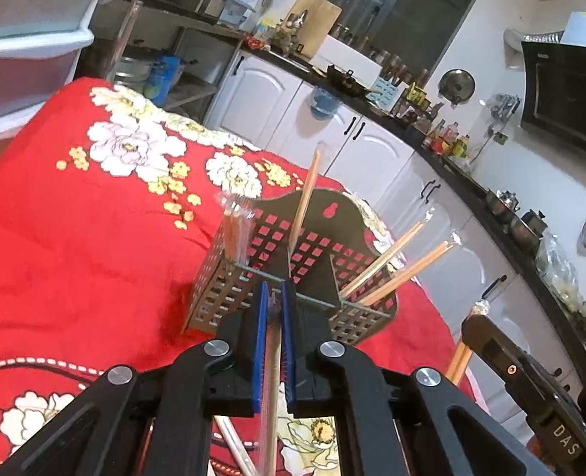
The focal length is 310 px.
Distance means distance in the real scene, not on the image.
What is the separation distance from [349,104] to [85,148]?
1609 millimetres

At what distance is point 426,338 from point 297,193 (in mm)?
358

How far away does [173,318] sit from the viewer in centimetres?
27.4

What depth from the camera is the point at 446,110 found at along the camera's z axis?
6.887ft

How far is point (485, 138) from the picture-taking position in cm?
192.3

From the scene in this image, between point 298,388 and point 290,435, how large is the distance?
0.220 meters

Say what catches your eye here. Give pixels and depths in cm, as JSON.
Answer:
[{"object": "loose chopsticks", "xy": [233, 452], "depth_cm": 20.4}, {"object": "tablecloth", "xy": [63, 246], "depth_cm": 24.7}]

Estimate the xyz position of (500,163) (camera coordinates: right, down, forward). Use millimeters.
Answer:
(1427, -474, 1711)

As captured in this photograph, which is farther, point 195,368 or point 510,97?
point 510,97

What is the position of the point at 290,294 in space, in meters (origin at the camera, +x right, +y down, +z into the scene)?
(-0.001, 0.021, 0.112)

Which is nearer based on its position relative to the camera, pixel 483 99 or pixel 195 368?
pixel 195 368

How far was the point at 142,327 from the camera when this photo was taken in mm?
247

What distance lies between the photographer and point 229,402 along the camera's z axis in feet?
0.225

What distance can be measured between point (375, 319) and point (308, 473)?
0.533 feet

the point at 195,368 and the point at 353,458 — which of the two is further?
the point at 195,368

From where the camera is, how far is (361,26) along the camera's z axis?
1967 millimetres

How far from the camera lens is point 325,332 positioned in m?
0.094

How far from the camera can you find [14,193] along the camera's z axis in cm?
24.0
